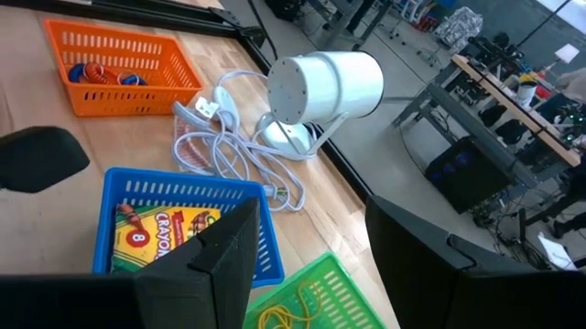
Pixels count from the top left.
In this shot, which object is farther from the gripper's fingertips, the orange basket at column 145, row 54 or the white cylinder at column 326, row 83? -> the orange basket
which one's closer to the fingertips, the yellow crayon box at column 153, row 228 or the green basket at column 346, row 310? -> the yellow crayon box
